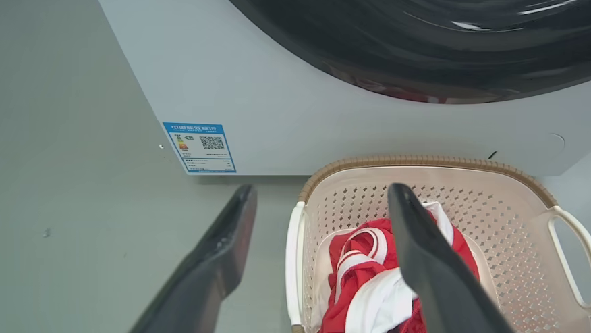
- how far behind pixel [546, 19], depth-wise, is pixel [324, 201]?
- It's 11.3 cm farther away.
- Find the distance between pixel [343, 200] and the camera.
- The depth is 40.1 cm.
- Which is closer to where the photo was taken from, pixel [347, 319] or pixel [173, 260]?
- Pixel [347, 319].
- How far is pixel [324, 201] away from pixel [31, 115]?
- Approximately 55.0 cm.
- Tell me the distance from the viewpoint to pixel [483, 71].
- Its depth is about 29.7 cm.
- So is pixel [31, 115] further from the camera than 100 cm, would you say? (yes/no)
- no
